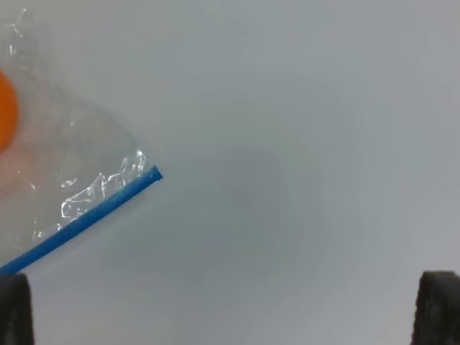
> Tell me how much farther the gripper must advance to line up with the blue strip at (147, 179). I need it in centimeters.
Looks like 30.3 cm.
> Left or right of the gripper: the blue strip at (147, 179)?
My answer: left.
